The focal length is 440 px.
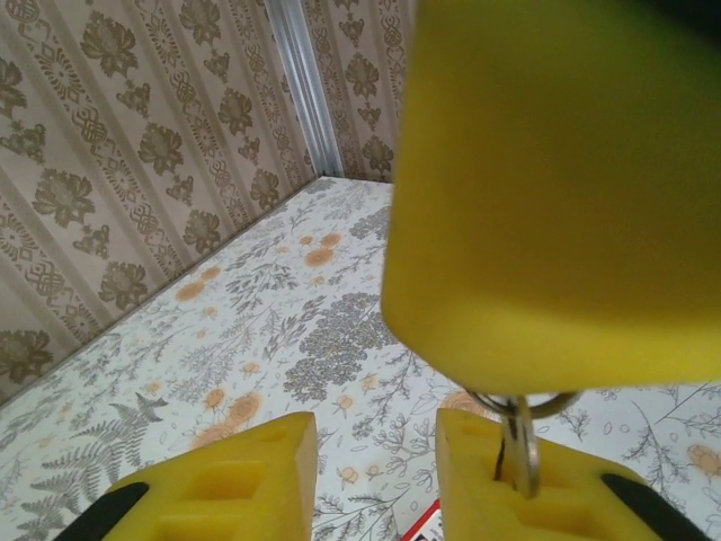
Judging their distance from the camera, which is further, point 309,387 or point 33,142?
point 33,142

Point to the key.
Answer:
(521, 454)

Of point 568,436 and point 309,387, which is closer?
point 568,436

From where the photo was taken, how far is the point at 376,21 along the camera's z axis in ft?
2.10

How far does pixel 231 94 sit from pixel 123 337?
396mm

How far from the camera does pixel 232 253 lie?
65.7cm

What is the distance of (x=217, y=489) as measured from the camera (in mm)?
74

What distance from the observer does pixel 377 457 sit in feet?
1.13

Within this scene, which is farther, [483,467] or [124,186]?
[124,186]

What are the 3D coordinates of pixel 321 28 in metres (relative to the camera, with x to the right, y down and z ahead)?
(-0.069, -0.389, 0.700)

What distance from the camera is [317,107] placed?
31.07 inches

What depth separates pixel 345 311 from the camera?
0.49 meters

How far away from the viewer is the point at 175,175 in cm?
63.5

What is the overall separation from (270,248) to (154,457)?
0.33 m

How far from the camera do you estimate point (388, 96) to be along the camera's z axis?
0.70 metres

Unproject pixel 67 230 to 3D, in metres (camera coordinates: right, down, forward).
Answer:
(-0.367, -0.050, 0.537)

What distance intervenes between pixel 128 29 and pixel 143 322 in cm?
37.0

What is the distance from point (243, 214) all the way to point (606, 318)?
0.76 meters
